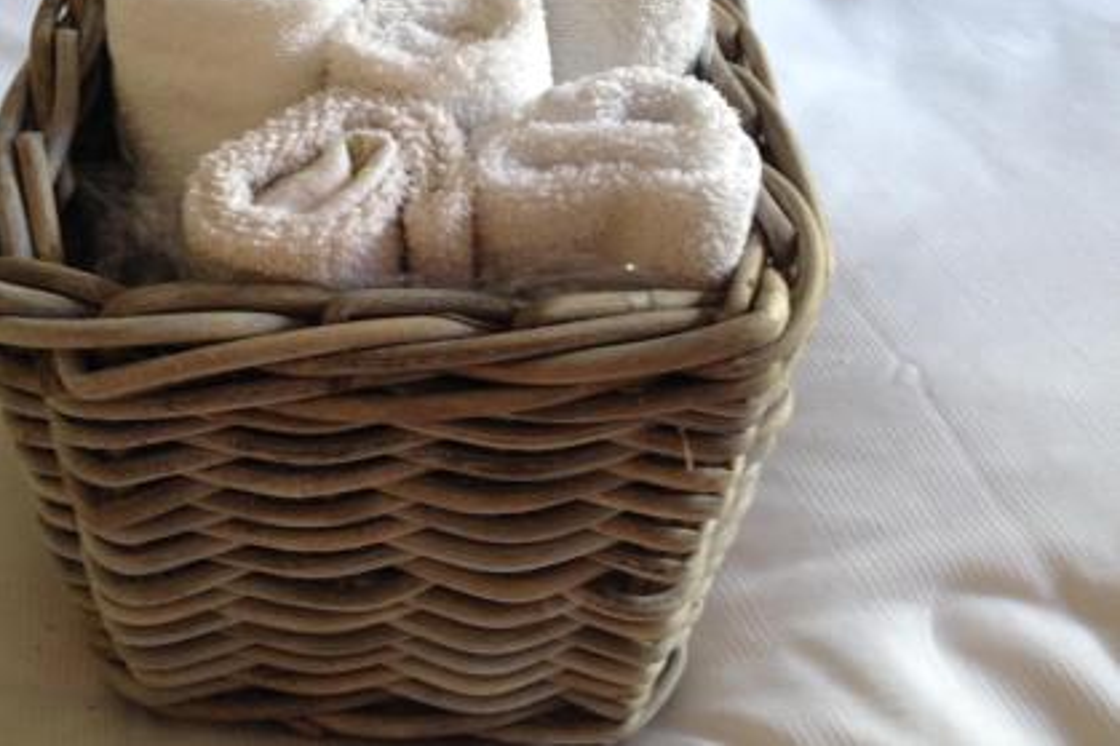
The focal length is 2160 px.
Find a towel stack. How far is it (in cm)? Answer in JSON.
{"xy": [442, 92], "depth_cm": 59.6}
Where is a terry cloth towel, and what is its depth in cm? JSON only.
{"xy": [335, 196], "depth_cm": 56.3}
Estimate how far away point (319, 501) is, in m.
0.555
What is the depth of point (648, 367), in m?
0.519
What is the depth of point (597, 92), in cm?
59.2
